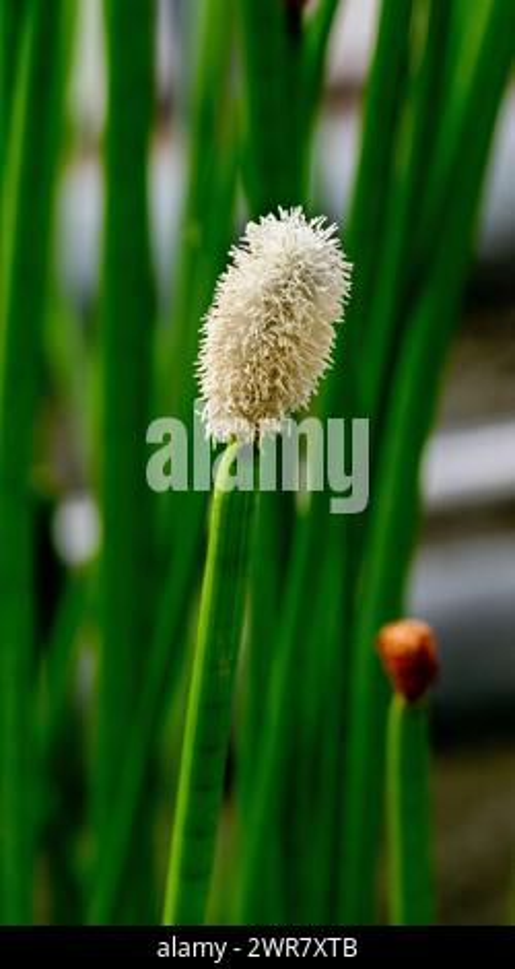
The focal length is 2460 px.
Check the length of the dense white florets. Estimated 23 millimetres.
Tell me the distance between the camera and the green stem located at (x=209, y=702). 266 millimetres.
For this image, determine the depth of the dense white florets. The depth is 244 millimetres.
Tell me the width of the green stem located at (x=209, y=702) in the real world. Something like 4 millimetres.
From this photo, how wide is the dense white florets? roughly 13 millimetres
